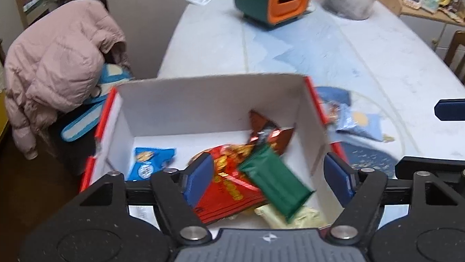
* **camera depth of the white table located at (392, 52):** 667 millimetres
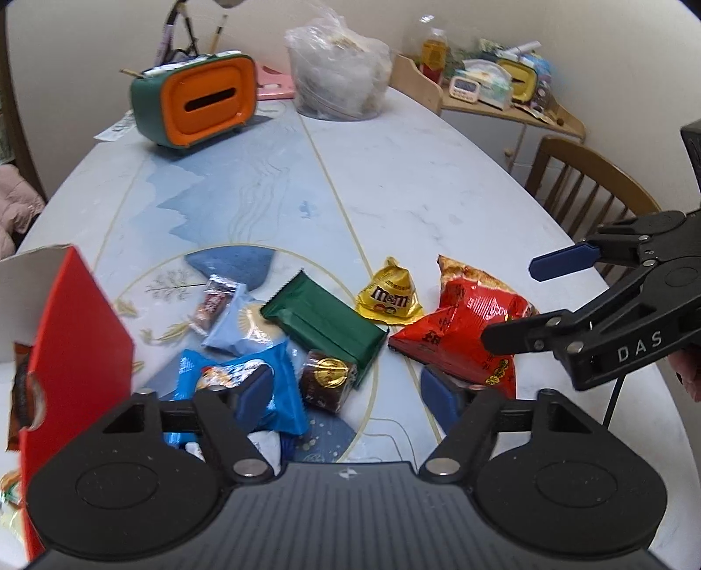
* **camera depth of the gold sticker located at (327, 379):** 200 millimetres
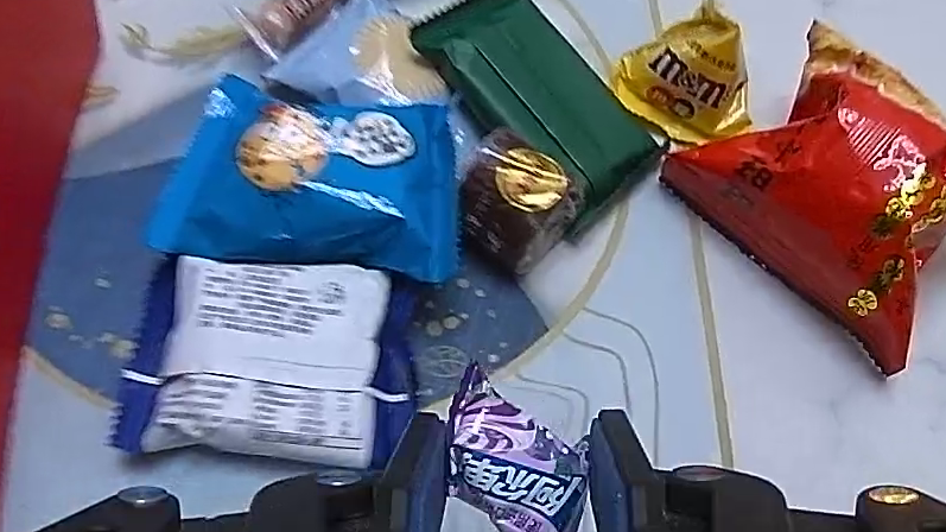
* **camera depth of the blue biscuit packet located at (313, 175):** 248 millimetres
